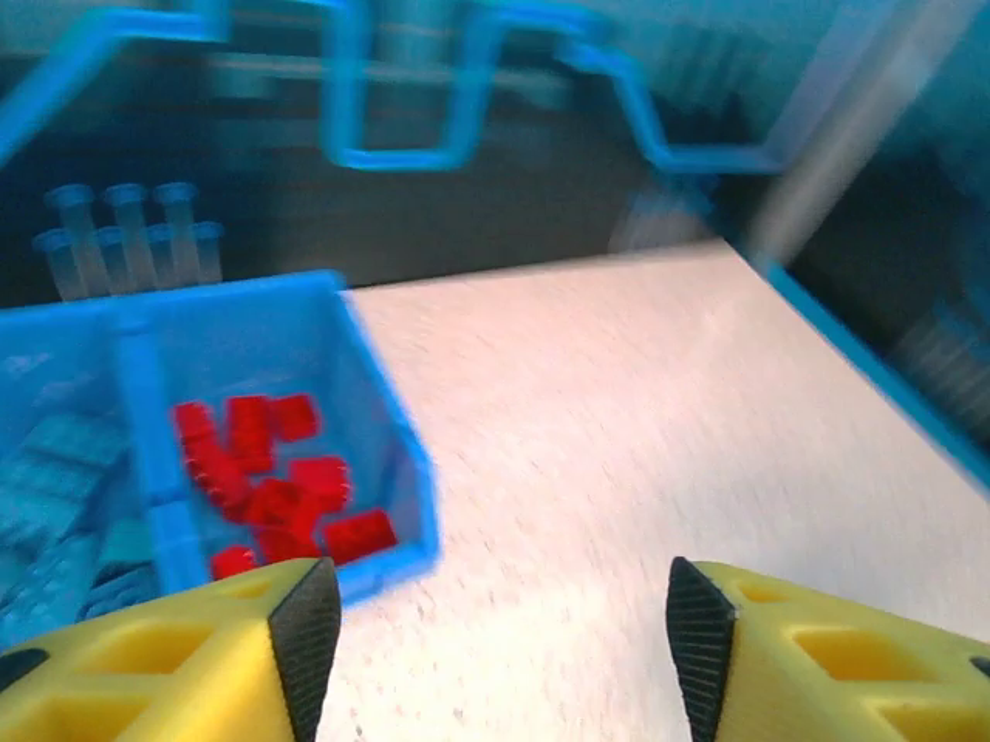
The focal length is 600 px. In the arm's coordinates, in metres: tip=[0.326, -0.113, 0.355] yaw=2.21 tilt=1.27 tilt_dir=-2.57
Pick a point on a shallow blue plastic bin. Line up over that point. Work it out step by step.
Shallow blue plastic bin: pixel (384, 405)
Going straight down, the gripper lands: below the picture
Error right in the picture: about -0.033 m
Error up in the picture: about 0.237 m
Picture right, in the arm's axes = (cos(yaw), sin(yaw)) = (cos(2.21), sin(2.21)) = (-0.597, 0.803)
Picture up, in the arm's axes = (-sin(yaw), cos(yaw)) = (-0.803, -0.597)
Move = error right * picture right + error up * picture up = -0.033 * (-0.597, 0.803) + 0.237 * (-0.803, -0.597) = (-0.171, -0.168) m
New position = tip + move = (0.326, -0.113) + (-0.171, -0.168) = (0.155, -0.281) m
Length of the move = sqrt((-0.171)^2 + (-0.168)^2) = 0.240 m
Lined up to begin with (within 0.02 m)? 0.240 >= 0.02, so no
